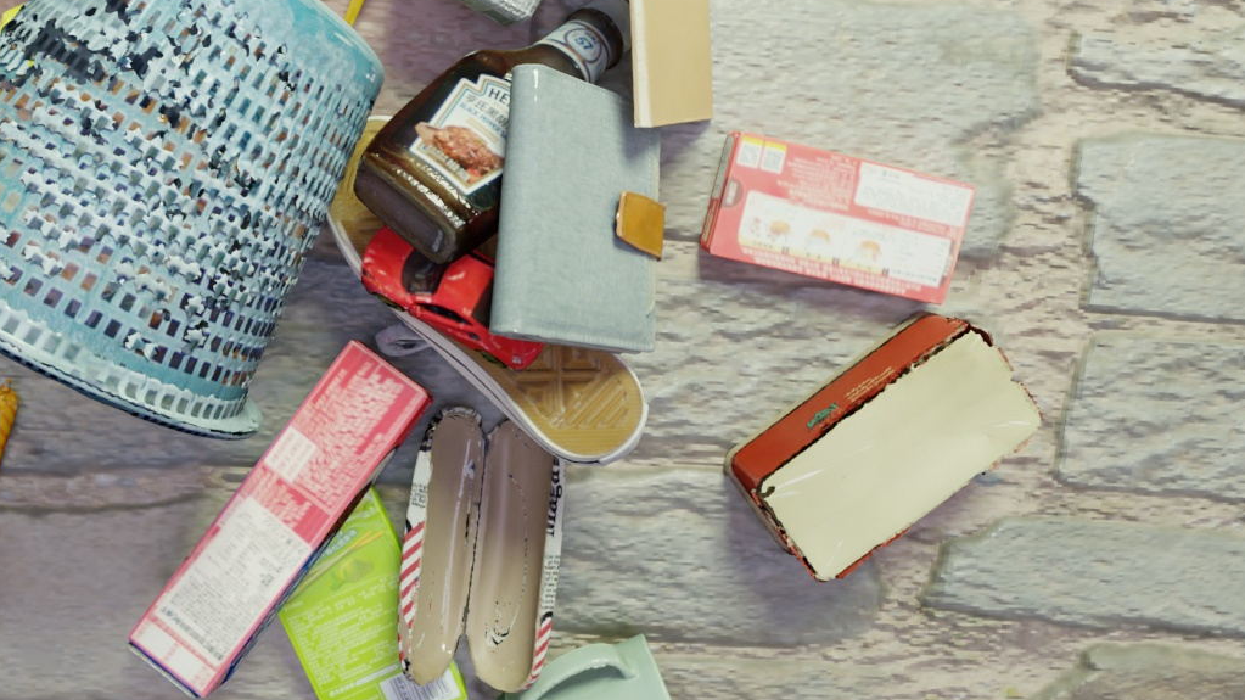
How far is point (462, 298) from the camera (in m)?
0.559
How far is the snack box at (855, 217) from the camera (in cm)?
67.5
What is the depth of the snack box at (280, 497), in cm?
63.1
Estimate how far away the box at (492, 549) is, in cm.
65.2
